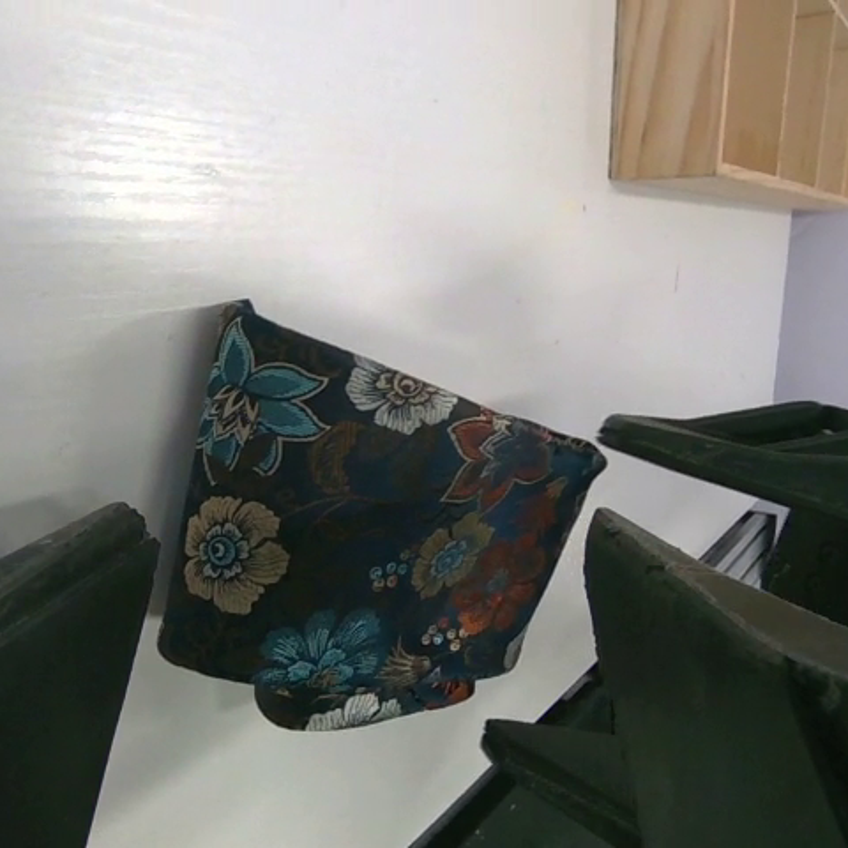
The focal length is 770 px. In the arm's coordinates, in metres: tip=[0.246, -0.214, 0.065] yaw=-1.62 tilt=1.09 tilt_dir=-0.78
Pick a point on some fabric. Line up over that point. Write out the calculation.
Fabric: pixel (386, 499)
Spot straight below the gripper: (302, 503)
Gap right in the picture: about 0.016 m
Gap up in the picture: about 0.000 m
Picture right, in the arm's axes = (cos(yaw), sin(yaw)) = (cos(-1.62), sin(-1.62)) = (-0.049, -0.999)
Picture up, in the arm's axes = (-sin(yaw), cos(yaw)) = (0.999, -0.049)
Move = gap right * picture right + gap up * picture up = 0.016 * (-0.049, -0.999) + 0.000 * (0.999, -0.049) = (-0.001, -0.016) m
Target = tip + move = (0.246, -0.214) + (-0.001, -0.016) = (0.245, -0.230) m
Distance to move = sqrt((-0.001)^2 + (-0.016)^2) = 0.016 m
Lined up before moving (within 0.02 m)? 0.016 < 0.02, so yes
